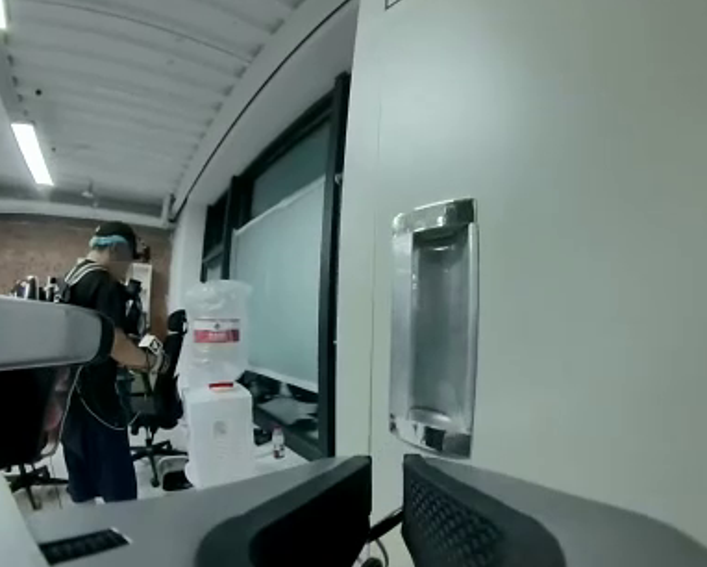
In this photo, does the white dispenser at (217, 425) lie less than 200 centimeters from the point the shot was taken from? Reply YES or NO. YES
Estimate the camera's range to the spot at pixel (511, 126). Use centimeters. Approx. 9.4 centimeters
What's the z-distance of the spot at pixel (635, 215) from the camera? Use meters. Approx. 0.061 meters
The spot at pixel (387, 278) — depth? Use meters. Approx. 0.133 meters
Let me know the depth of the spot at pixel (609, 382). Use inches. Approx. 2.4 inches
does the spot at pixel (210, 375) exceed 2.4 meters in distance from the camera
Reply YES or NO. NO
